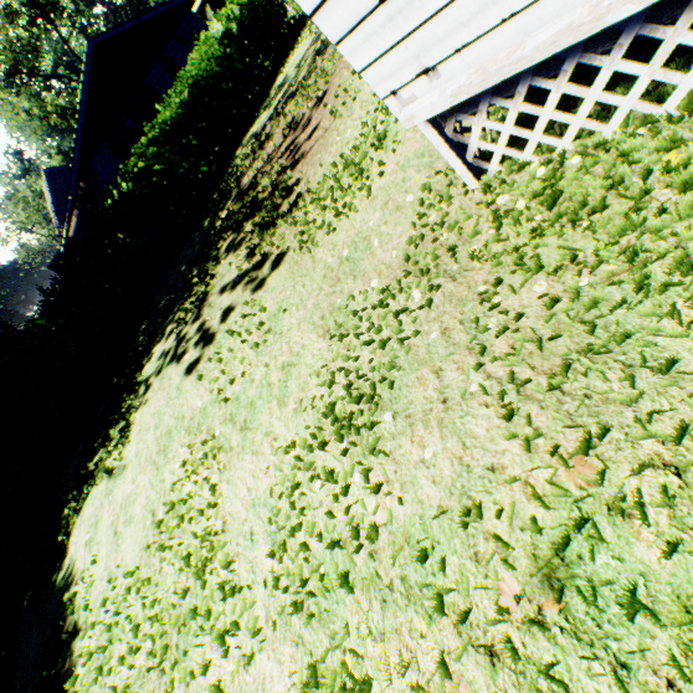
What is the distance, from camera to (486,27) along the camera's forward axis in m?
2.20

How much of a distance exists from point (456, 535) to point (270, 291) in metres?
4.61

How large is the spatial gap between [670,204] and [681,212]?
0.16m

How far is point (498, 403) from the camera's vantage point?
7.60 ft

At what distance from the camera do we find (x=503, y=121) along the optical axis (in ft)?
11.3

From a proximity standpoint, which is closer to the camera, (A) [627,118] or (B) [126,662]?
(A) [627,118]

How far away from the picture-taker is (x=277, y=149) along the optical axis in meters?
9.30

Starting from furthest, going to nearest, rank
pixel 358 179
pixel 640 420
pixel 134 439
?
pixel 134 439 → pixel 358 179 → pixel 640 420

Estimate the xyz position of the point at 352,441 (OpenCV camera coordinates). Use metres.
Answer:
(0.05, 0.73, 3.09)

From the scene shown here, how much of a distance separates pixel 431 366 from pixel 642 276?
4.49 ft

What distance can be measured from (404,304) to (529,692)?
255 centimetres

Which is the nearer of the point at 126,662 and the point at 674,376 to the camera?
the point at 674,376

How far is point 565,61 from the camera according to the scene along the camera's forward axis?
89.0 inches

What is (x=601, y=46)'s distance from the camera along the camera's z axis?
6.98 feet

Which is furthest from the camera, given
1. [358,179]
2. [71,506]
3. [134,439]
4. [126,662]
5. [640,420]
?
[71,506]

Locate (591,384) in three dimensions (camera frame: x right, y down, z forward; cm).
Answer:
(125, 19, 197)

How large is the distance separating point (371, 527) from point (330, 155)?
5.86m

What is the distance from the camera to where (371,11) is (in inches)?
94.0

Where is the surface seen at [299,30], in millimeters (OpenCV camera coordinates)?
(-1689, -11640, 14460)

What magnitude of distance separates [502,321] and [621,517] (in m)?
1.32

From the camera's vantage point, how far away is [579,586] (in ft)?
5.25

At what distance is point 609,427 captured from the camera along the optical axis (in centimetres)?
180

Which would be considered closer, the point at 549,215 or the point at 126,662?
the point at 549,215
